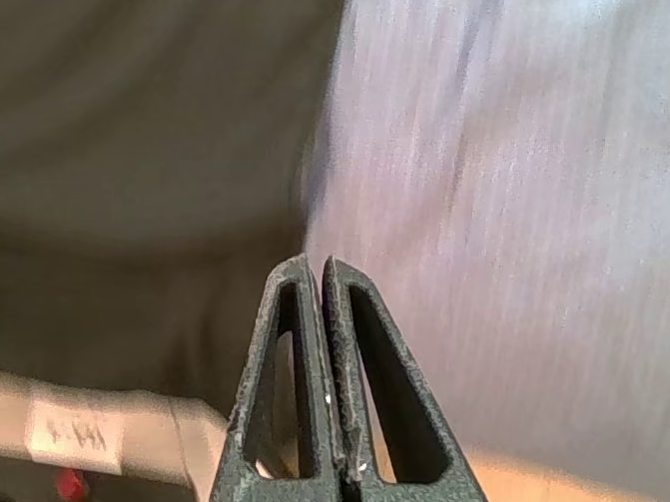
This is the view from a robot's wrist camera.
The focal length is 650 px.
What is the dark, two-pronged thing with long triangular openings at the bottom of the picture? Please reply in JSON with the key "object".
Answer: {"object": "robot gripper"}
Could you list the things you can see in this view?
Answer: I can see dark cloth-like material, a pale greyish-pink cloth-like surface, a pair of gripper fingers, a tan object with a marked pale label, and a small red thing.
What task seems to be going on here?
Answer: It's hard to be sure, but it may involve handling the cloth-like material in front of the camera.
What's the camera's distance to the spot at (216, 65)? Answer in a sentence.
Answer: The spot at (216, 65) sits about 32.5 centimeters away.
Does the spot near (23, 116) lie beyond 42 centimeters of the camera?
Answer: Nope
